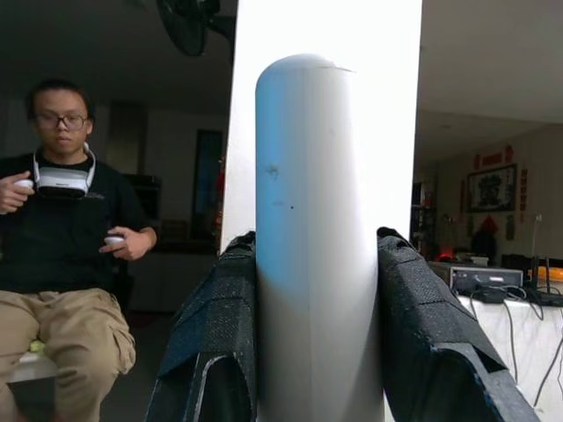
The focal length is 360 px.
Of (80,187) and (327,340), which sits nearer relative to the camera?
(327,340)

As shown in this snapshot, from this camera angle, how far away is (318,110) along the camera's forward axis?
0.246 feet

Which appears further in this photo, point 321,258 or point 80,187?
point 80,187

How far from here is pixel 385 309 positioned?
0.072 metres

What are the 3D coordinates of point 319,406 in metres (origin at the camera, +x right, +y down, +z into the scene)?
(0.007, 0.039, 0.070)

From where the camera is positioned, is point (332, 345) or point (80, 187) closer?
point (332, 345)

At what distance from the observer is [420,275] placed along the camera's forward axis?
7.1 cm

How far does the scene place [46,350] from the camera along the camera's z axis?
3.533ft

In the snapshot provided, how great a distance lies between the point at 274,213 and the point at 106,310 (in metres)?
1.303

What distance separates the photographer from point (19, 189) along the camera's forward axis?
98.2cm

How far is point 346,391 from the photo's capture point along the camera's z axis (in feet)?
0.232

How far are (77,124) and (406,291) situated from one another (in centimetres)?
136.8

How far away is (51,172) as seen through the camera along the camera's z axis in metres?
1.173

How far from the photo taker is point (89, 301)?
1.179 m

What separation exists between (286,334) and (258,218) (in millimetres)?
25

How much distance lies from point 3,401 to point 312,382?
1311 mm

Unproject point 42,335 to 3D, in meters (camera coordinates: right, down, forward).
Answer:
(-0.762, 0.400, 1.116)

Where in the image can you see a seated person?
[62, 220]
